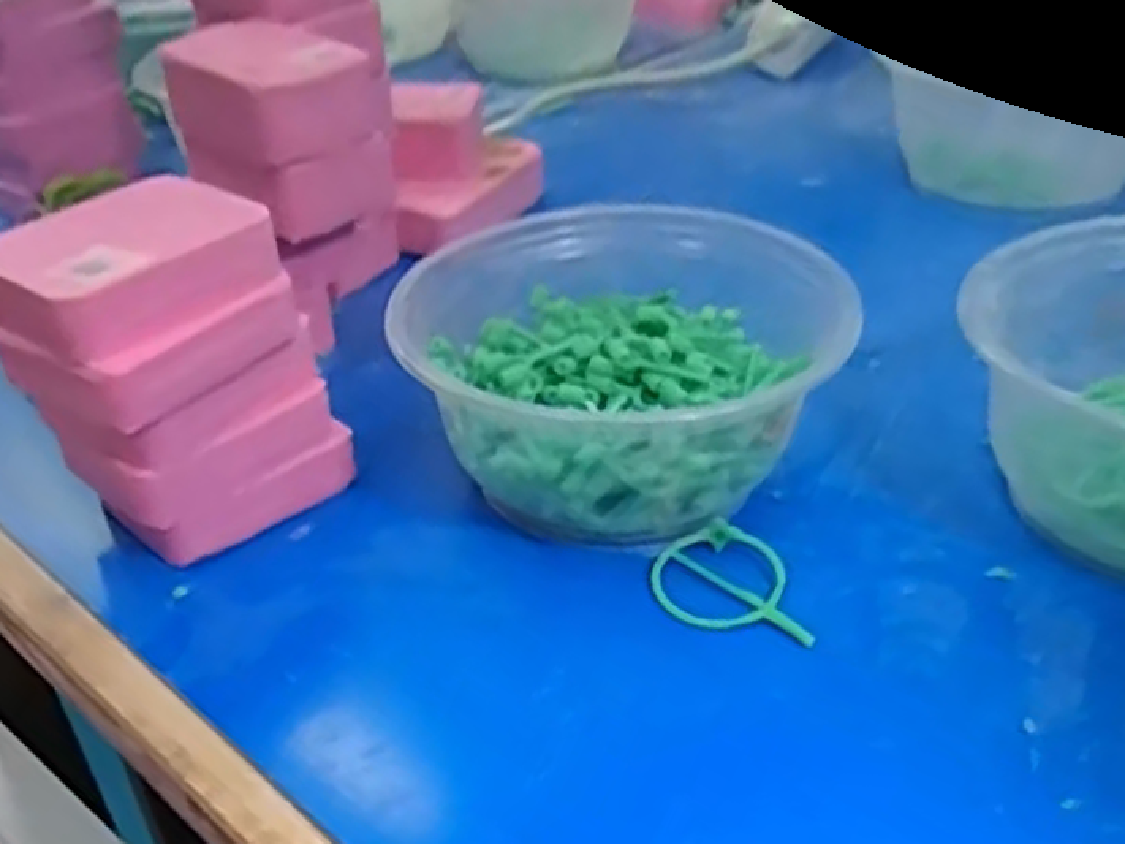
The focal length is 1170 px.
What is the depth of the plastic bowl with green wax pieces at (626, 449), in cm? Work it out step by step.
Opposite edges: (385, 338), (860, 338)
Physical span ≈ 15.1 cm
Span in the image = 860 − 385 = 475 px
Depth = focal length × physical span / span in the image = 1170 × 15.1 / 475 = 37.2 cm
